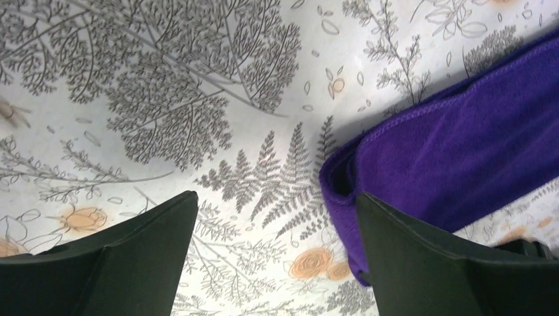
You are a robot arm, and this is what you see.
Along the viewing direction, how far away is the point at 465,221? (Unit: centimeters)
~25.4 centimeters

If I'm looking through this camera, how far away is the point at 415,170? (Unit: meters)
~0.208 meters

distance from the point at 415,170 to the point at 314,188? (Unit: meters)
~0.077 meters

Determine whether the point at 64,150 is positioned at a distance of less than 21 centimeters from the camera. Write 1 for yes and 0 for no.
1

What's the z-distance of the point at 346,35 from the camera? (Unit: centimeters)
~14.7 centimeters

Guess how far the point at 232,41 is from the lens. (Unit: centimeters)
~13.2 centimeters

